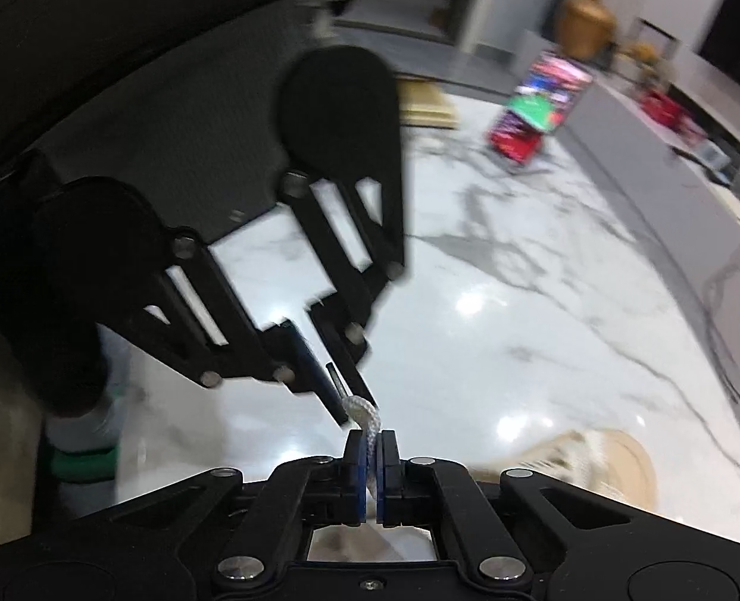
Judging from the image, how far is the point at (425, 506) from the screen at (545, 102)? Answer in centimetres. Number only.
54.5
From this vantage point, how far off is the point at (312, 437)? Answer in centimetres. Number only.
27.1
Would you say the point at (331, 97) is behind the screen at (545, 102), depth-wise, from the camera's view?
no
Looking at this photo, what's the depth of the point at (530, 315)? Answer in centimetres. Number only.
38.7
